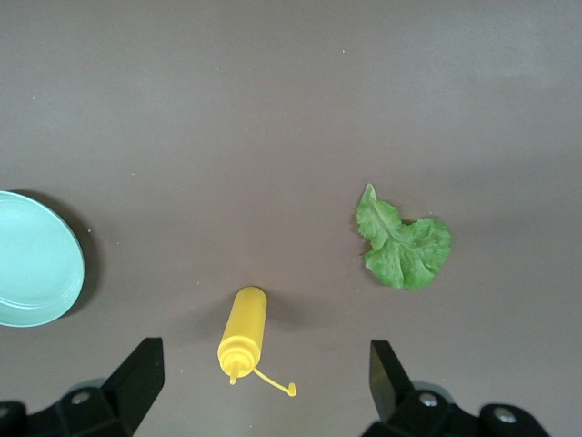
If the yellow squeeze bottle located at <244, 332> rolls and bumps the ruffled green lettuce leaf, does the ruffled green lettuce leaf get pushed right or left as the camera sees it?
right
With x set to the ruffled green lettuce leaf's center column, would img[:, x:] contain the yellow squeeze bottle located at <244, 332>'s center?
no
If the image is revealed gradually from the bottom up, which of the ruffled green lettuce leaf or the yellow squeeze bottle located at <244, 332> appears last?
the ruffled green lettuce leaf
